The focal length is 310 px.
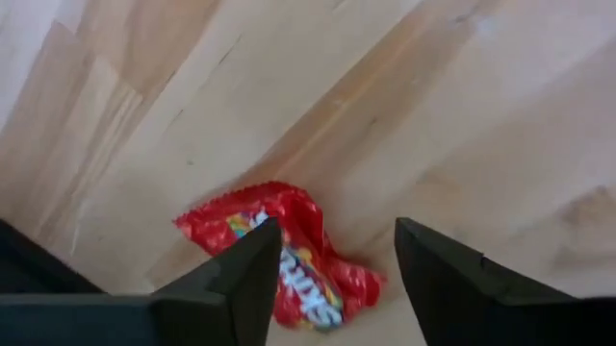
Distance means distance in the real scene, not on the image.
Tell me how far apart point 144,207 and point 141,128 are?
39 millimetres

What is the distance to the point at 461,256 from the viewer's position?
7.5 cm

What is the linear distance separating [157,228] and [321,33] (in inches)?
4.48

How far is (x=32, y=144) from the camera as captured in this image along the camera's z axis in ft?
0.442

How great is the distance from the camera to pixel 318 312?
12.9 cm

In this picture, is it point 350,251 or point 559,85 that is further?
point 350,251

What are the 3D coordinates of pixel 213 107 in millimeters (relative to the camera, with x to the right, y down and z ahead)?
(-36, -26, 116)

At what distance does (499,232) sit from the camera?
0.402 ft

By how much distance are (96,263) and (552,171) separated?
212 millimetres

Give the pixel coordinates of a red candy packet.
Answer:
[288, 259]

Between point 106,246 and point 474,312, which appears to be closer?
point 474,312

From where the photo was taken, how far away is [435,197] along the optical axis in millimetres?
120

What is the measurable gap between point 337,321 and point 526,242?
8.3 centimetres

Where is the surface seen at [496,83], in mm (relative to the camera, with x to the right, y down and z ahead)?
(60, -30, 99)

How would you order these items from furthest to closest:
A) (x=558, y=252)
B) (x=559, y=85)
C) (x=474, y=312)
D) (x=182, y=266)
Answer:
(x=182, y=266) → (x=558, y=252) → (x=559, y=85) → (x=474, y=312)

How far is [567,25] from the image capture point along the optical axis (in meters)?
0.090

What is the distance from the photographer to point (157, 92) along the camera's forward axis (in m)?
0.117

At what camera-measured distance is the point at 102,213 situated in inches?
5.79
